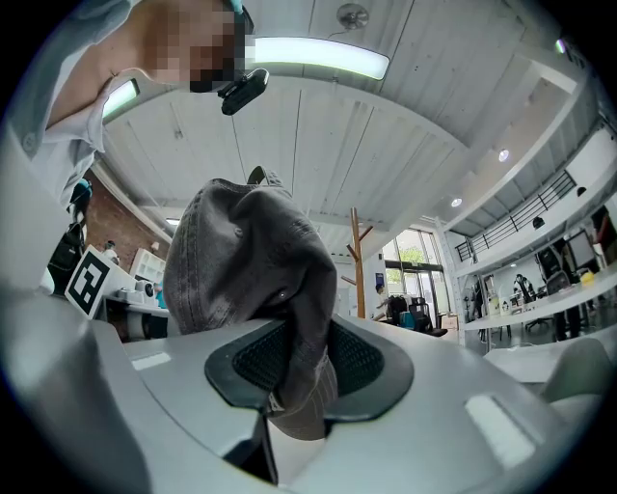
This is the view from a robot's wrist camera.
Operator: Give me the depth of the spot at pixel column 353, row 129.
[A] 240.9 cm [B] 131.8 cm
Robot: [B]
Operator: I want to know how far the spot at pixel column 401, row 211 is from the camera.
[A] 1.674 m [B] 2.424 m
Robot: [B]
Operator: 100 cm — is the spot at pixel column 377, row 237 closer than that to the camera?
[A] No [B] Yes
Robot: [A]
